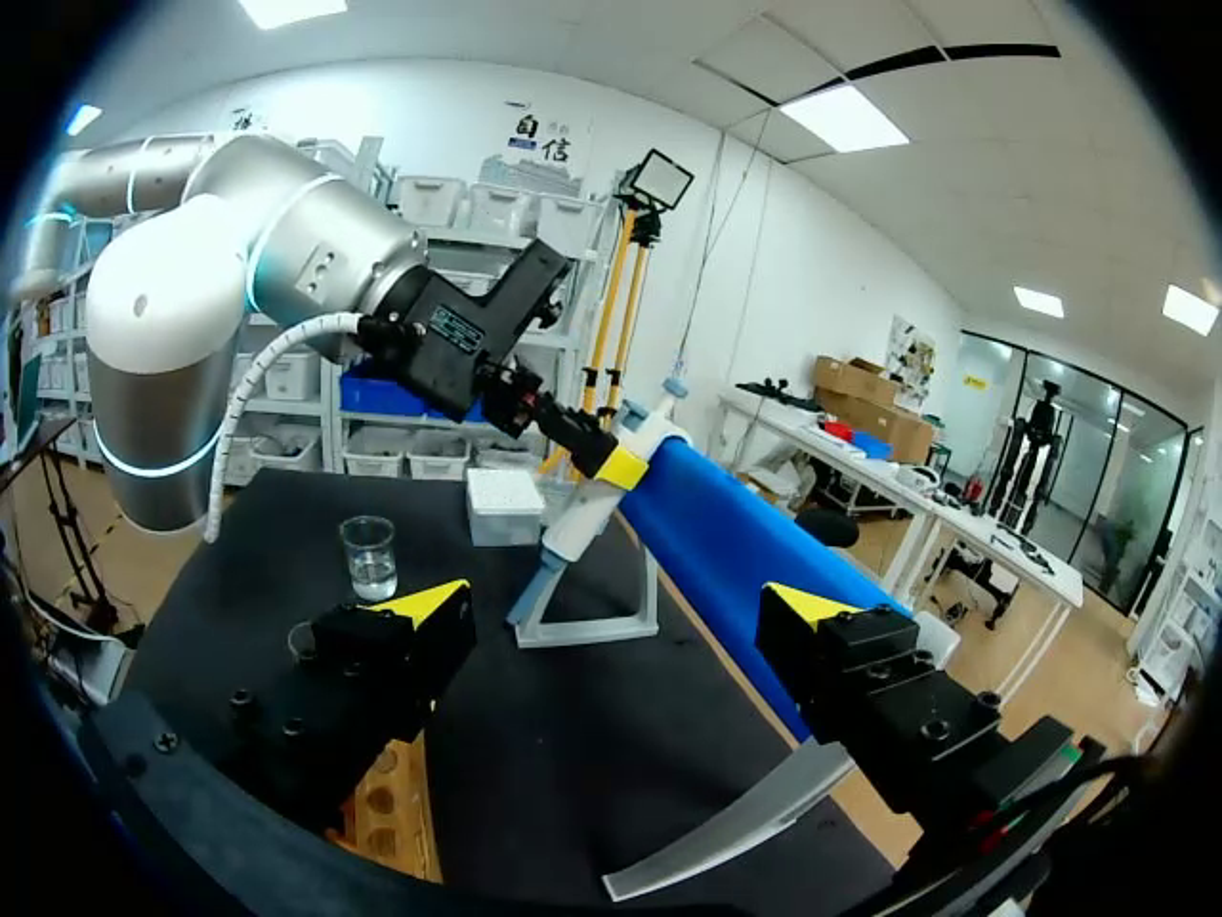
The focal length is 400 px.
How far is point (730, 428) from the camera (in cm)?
295.5
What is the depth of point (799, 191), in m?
2.479
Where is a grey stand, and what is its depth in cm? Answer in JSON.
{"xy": [537, 635], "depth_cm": 39.5}
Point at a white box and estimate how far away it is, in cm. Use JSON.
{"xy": [503, 497], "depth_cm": 56.3}
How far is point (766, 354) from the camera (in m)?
2.880
